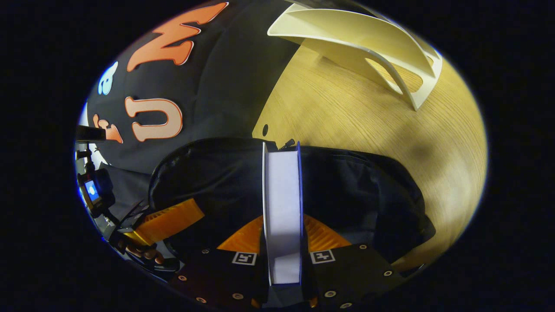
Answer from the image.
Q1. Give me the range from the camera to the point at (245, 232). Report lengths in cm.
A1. approximately 10 centimeters

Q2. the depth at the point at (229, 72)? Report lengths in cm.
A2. approximately 40 centimeters

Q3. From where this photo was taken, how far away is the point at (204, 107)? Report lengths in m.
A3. approximately 0.50 meters

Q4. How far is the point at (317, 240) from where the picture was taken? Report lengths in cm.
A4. approximately 8 centimeters

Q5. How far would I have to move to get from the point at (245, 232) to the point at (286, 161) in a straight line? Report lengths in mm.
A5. approximately 78 millimeters

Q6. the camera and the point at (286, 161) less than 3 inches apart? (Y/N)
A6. N

